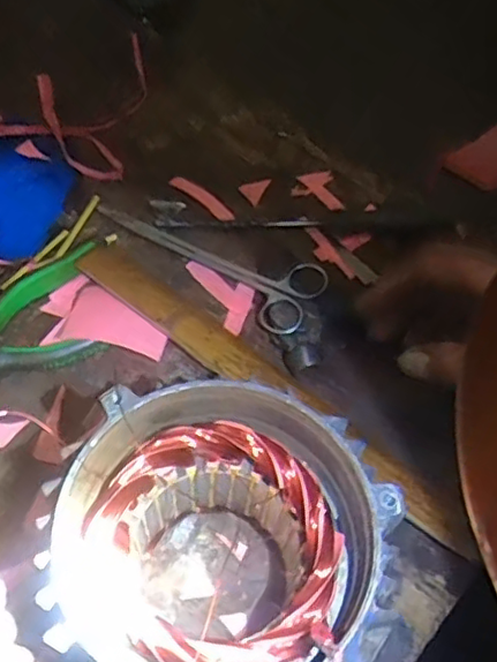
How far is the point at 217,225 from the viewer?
0.566 metres

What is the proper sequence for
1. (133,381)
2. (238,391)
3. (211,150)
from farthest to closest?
(211,150) > (133,381) > (238,391)

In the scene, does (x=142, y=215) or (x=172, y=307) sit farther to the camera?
(x=142, y=215)

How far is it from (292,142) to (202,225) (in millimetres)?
125

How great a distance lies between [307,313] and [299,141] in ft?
0.657

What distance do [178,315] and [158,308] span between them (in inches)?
0.61

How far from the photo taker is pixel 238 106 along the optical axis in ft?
2.086

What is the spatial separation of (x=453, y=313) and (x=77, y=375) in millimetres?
268

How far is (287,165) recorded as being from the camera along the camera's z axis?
62.2 cm

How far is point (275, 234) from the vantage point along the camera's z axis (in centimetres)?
56.6

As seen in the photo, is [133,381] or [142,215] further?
[142,215]

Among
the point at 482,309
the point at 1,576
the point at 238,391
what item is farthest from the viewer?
the point at 1,576

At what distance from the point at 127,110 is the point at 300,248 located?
22.8cm

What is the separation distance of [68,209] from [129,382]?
0.171 metres

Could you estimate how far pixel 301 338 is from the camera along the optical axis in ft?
1.597

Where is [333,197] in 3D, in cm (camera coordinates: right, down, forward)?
(7.4, -11.6, 59.3)

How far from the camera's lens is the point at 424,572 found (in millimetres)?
434

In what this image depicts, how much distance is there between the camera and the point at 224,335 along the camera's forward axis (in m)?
0.509

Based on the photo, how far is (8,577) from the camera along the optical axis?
0.415 m

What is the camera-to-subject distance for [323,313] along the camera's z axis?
50.3 centimetres

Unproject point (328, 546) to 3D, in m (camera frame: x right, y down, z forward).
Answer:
(0.036, 0.097, 0.303)

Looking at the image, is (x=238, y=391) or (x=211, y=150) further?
(x=211, y=150)

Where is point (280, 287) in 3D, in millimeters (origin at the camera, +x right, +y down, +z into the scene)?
(24, -32, 501)
